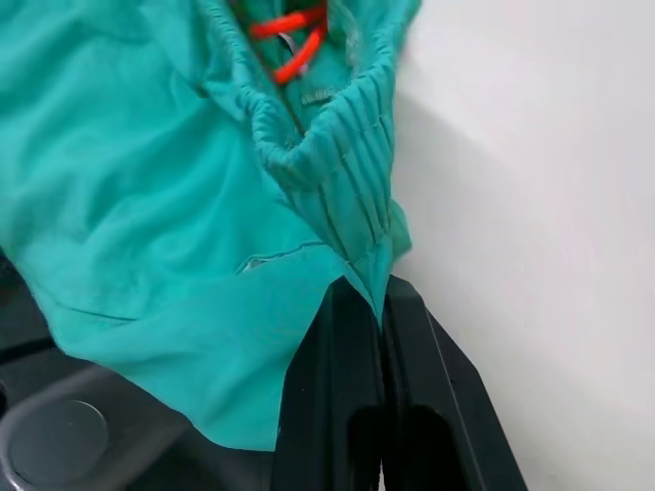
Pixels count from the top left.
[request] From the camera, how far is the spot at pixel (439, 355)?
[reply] 67 mm
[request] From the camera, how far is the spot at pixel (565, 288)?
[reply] 180 mm
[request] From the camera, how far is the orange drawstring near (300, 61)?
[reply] 148 mm
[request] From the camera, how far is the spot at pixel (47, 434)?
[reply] 282 mm
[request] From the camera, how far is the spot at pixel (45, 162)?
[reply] 145 mm
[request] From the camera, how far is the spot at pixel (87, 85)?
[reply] 154 mm
